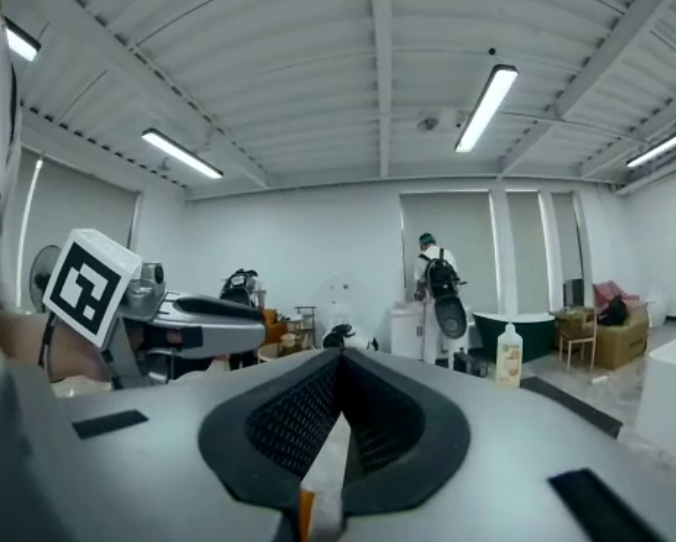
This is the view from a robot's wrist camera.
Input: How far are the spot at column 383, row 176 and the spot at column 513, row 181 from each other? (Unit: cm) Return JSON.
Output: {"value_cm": 223}
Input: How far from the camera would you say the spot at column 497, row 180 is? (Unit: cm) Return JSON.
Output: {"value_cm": 283}
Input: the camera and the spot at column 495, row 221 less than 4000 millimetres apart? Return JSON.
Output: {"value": true}
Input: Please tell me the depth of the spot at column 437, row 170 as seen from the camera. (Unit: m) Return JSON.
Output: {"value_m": 2.79}
